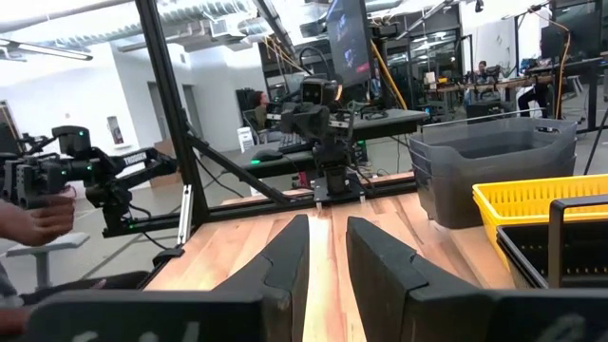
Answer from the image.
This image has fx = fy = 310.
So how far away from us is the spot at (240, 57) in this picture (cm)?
479.4 centimeters
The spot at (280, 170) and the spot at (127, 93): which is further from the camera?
The spot at (127, 93)
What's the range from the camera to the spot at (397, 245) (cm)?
8.0 centimeters
